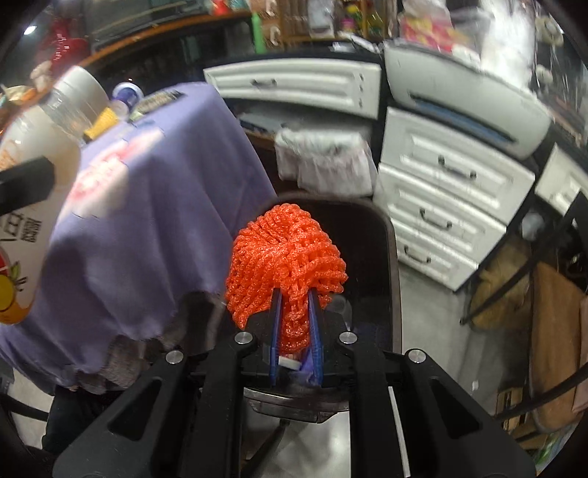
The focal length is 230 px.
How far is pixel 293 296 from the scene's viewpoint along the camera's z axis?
10.9 centimetres

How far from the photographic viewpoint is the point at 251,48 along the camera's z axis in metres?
0.969

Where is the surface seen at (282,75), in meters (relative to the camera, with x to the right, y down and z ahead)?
(-0.038, -0.503, 0.572)

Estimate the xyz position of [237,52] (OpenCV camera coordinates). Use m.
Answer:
(-0.361, -1.182, 1.044)

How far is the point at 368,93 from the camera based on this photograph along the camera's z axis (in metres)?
0.461

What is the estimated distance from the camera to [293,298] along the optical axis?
0.108 meters

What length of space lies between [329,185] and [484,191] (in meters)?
0.486

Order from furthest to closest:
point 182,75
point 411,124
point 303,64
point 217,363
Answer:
point 182,75
point 303,64
point 411,124
point 217,363

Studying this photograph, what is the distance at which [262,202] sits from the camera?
1.453ft

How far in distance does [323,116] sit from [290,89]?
0.194m

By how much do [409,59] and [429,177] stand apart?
12.43 inches

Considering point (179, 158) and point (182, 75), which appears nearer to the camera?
point (179, 158)

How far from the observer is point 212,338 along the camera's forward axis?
218 millimetres

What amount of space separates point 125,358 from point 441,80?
690 mm

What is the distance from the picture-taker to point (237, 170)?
1.248ft

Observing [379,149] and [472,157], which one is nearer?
[472,157]

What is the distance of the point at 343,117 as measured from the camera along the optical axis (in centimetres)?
66.7

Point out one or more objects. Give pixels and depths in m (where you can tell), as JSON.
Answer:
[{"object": "orange foam net", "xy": [287, 257]}, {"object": "dark bin", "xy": [371, 235], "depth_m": 0.342}]
